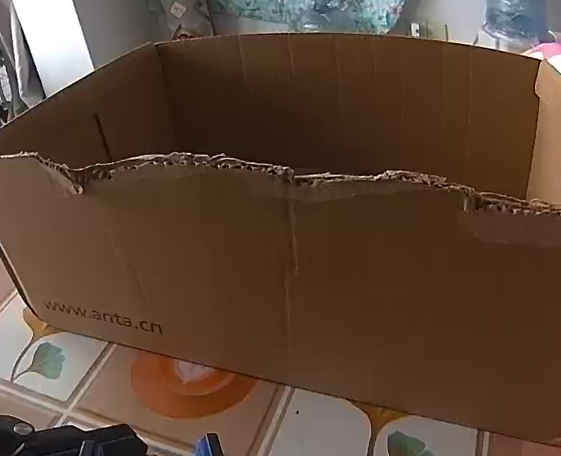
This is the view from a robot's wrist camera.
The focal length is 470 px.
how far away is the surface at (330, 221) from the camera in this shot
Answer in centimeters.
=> roughly 15.4 cm
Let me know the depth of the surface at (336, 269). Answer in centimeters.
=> roughly 16.4 cm
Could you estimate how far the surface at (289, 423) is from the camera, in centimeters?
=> roughly 19.5 cm
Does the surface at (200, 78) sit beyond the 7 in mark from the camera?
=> yes
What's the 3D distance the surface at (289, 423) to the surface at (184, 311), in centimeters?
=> roughly 6.8 cm
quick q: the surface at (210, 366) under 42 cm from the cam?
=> yes
